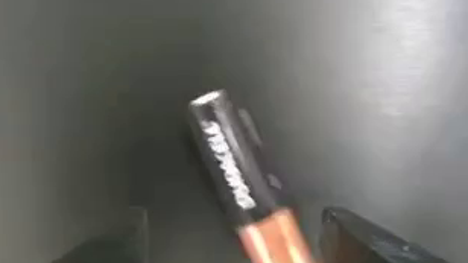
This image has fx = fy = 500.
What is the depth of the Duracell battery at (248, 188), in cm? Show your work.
Physical size ≈ 1.6 cm
Endpoints: (222, 201), (275, 177)
Size in the image = √((275 − 222)² + (201 − 177)²) = 58 px
Distance from the camera = focal length × physical size / size in the image = 500 × 1.6 / 58 = 13.8 cm
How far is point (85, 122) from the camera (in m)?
0.143
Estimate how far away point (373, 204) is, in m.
0.136
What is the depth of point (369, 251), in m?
0.082
